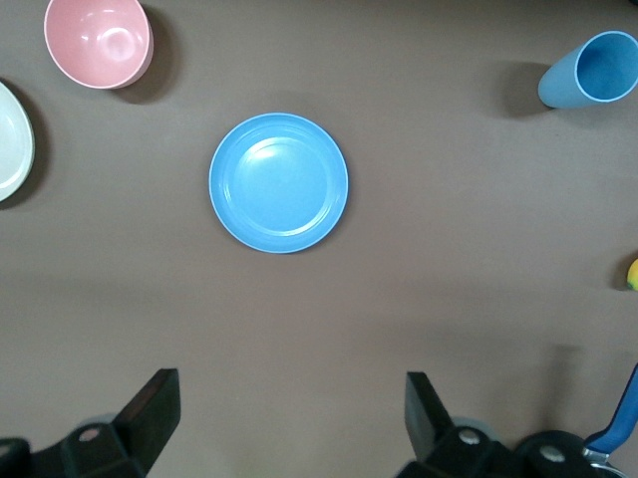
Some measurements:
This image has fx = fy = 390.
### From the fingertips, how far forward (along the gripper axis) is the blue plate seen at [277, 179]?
413 millimetres.

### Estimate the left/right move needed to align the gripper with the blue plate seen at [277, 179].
49 millimetres left.

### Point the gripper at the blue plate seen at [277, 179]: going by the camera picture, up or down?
Up.

